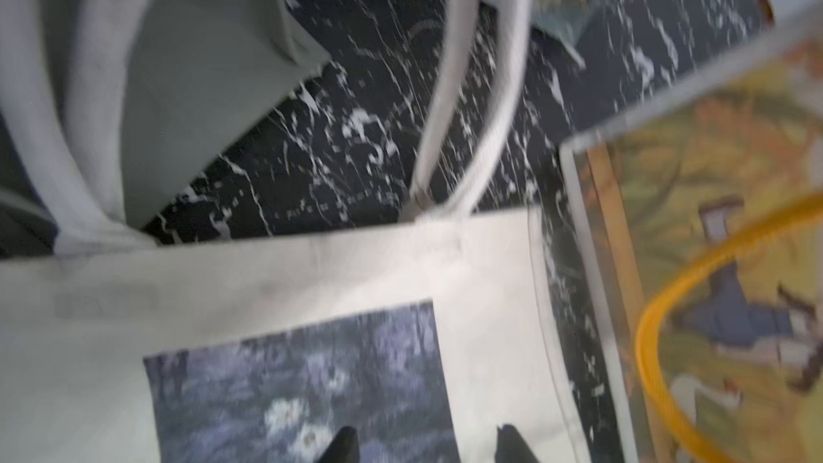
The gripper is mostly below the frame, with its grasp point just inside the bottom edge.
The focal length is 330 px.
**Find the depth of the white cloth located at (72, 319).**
Roughly 6 inches from the viewpoint.

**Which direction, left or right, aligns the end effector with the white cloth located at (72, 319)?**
That's left.

